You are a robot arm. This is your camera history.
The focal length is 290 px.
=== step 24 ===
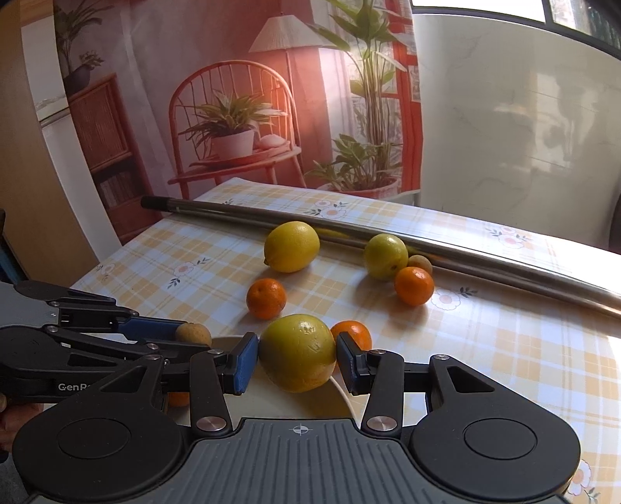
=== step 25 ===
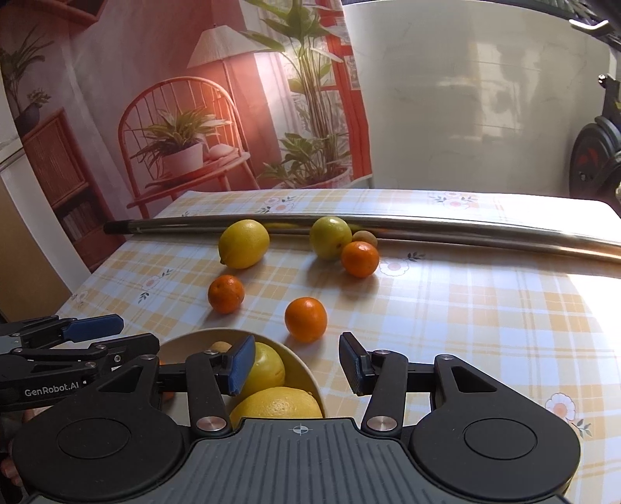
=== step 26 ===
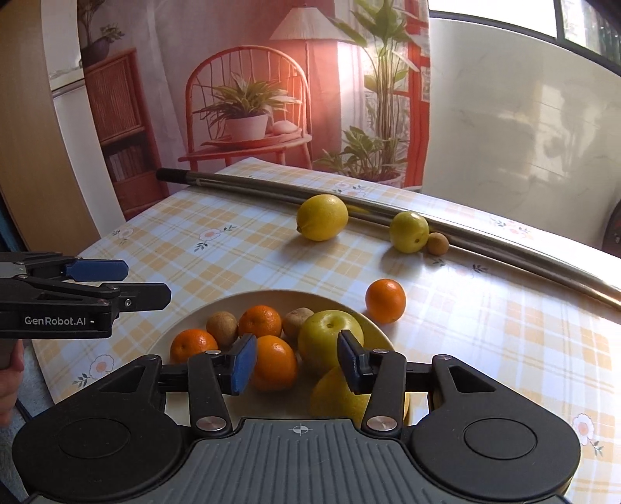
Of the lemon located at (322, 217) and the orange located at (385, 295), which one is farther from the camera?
The lemon
